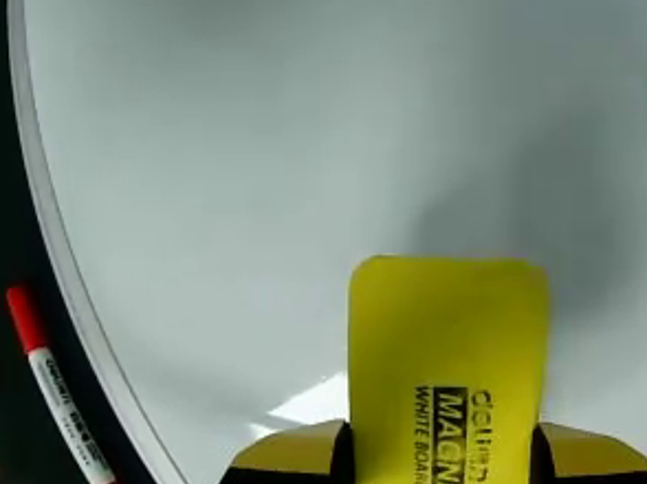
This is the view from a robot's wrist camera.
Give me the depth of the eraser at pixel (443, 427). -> 96 mm.
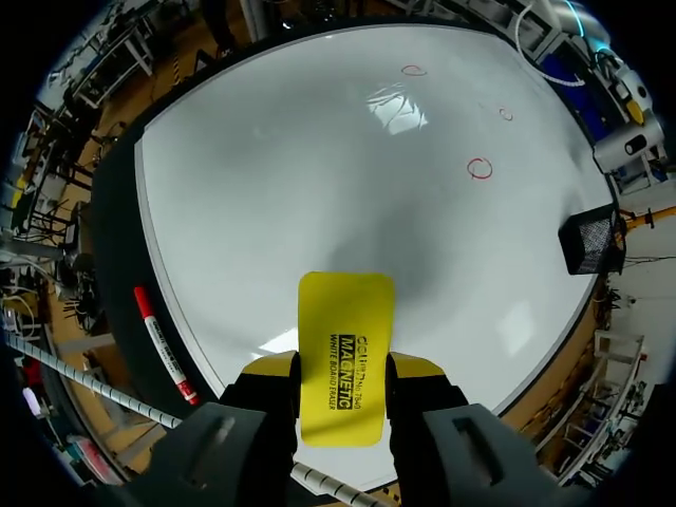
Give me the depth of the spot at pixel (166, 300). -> 173 mm.
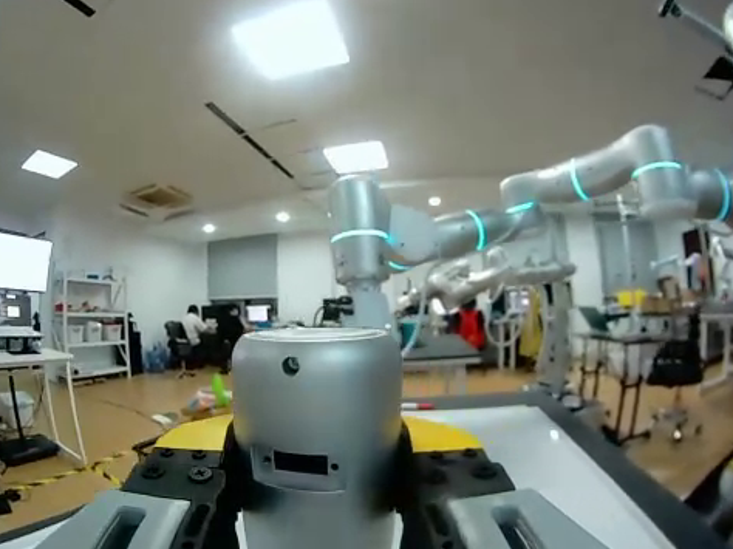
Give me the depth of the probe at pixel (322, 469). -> 71 mm.
